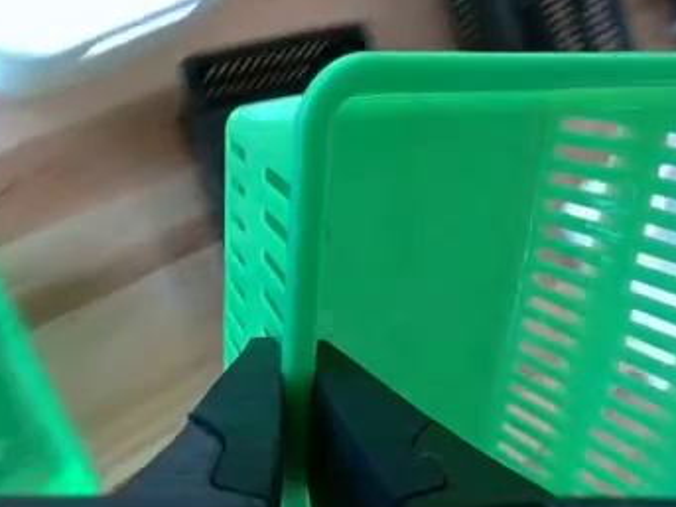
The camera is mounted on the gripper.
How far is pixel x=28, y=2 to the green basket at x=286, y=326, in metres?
0.301 m
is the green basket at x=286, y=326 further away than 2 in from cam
yes
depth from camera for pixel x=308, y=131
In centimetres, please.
8.4 cm
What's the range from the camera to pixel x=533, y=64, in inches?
4.0 in
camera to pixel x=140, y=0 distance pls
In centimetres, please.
25.8 cm
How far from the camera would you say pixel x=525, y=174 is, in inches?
7.4 in
